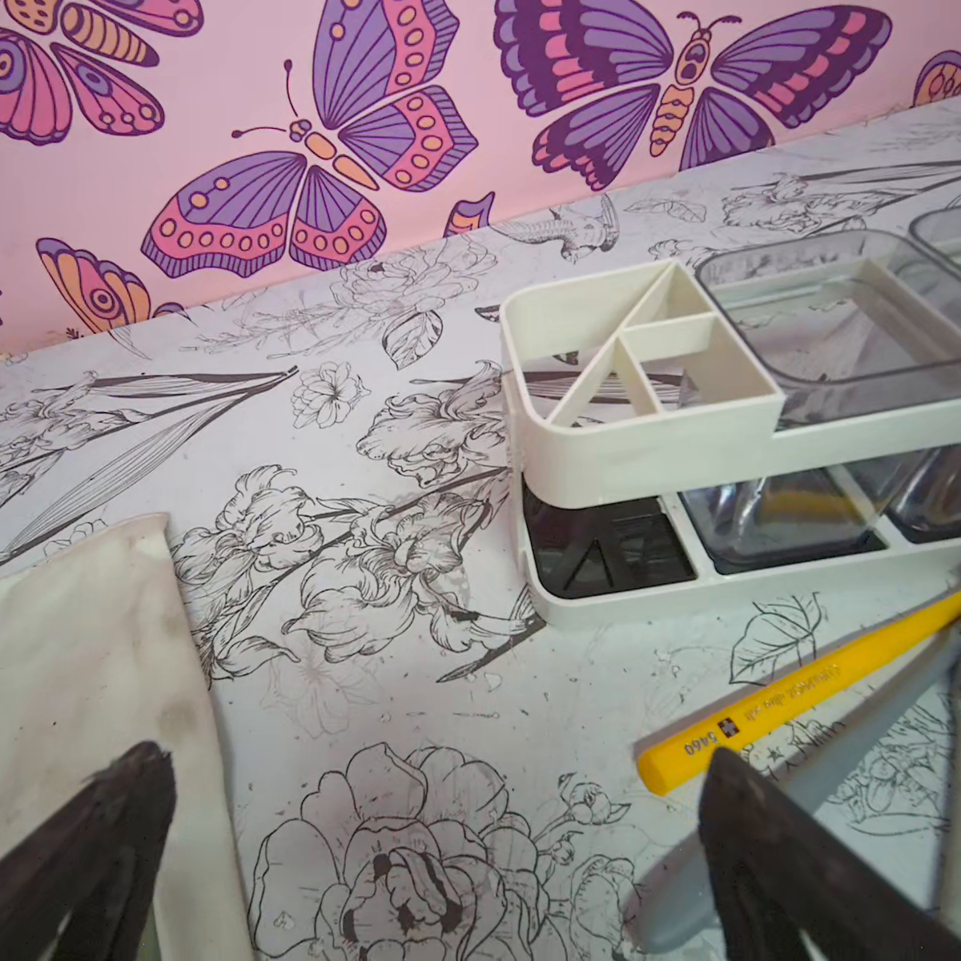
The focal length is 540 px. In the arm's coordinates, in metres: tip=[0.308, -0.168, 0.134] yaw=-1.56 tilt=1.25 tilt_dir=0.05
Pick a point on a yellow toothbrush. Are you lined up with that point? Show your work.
Yellow toothbrush: at (677, 758)
Spot straight below the gripper: (485, 902)
Offset right in the image ≈ 0.072 m
Offset up in the image ≈ 0.035 m
Image right, in the arm's axes = (cos(yaw), sin(yaw)) = (cos(-1.56), sin(-1.56)) = (0.011, -1.000)
Image up, in the arm's axes = (-sin(yaw), cos(yaw)) = (1.000, 0.011)
Move = offset right * image right + offset up * image up = 0.072 * (0.011, -1.000) + 0.035 * (1.000, 0.011) = (0.036, -0.072) m
Goal = tip + move = (0.308, -0.168) + (0.036, -0.072) = (0.344, -0.240) m
Distance to move = sqrt(0.036^2 + (-0.072)^2) = 0.080 m
Lined up (within 0.02 m)? 0.080 >= 0.02, so no
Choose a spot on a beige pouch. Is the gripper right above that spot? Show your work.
Beige pouch: at (62, 675)
Spot straight below the gripper: (485, 902)
Offset right in the image ≈ -0.190 m
Offset up in the image ≈ 0.084 m
Image right, in the arm's axes = (cos(yaw), sin(yaw)) = (cos(-1.56), sin(-1.56)) = (0.011, -1.000)
Image up, in the arm's axes = (-sin(yaw), cos(yaw)) = (1.000, 0.011)
Move = offset right * image right + offset up * image up = -0.190 * (0.011, -1.000) + 0.084 * (1.000, 0.011) = (0.082, 0.191) m
Goal = tip + move = (0.308, -0.168) + (0.082, 0.191) = (0.390, 0.023) m
Distance to move = sqrt(0.082^2 + 0.191^2) = 0.208 m
Lined up (within 0.02 m)? 0.208 >= 0.02, so no
